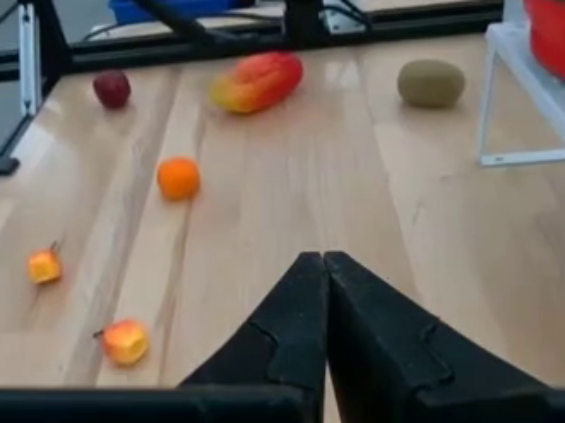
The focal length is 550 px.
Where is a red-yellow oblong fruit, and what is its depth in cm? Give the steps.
Location: (261, 81)
Opposite edges: (215, 103), (300, 60)
Size in the image = √((300 - 215)² + (103 - 60)²) = 95 px
Actual size ≈ 11.7 cm
Distance = focal length · actual size / size in the image = 550 · 11.7 / 95 = 67.7 cm
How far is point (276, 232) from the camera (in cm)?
48.5
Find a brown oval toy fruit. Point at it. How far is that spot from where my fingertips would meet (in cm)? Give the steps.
Where the fingertips would meet: at (320, 274), depth ≈ 10.9 cm
Brown oval toy fruit: at (432, 79), depth ≈ 59.9 cm
Ahead = object depth - fingertip depth = 59.9 - 10.9 = 49.0 cm
Right of the fingertips ≈ 16.9 cm
Down from the fingertips ≈ -12.7 cm
Distance = √(ahead² + right² + down²) = √(49.0² + 16.9² + (-12.7)²) = 53.4 cm
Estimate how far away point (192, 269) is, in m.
0.460
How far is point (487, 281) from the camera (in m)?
0.415
